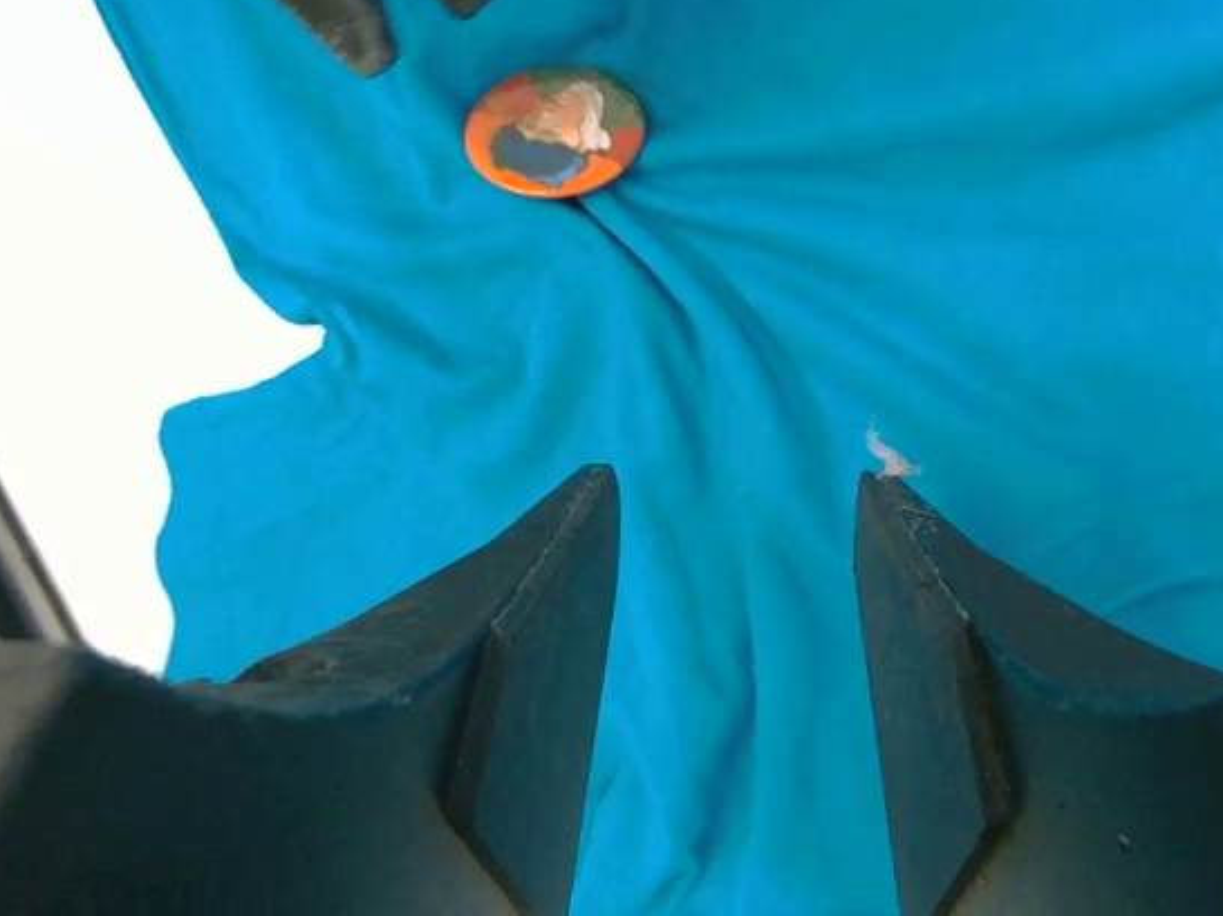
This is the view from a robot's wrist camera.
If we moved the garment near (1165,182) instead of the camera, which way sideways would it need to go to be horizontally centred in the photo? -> left
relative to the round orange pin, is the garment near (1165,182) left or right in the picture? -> right
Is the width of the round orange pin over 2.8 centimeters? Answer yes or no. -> yes
